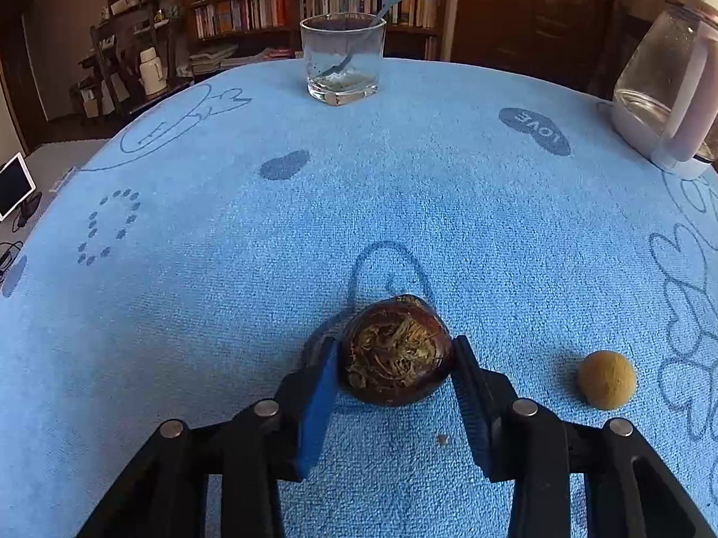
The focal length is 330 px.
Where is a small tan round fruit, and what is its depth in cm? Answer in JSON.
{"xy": [607, 379], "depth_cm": 10.8}
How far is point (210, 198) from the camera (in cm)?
17.6
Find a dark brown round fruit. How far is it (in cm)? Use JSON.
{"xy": [396, 351], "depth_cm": 10.3}
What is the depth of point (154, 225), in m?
0.158
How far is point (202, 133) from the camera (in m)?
0.225
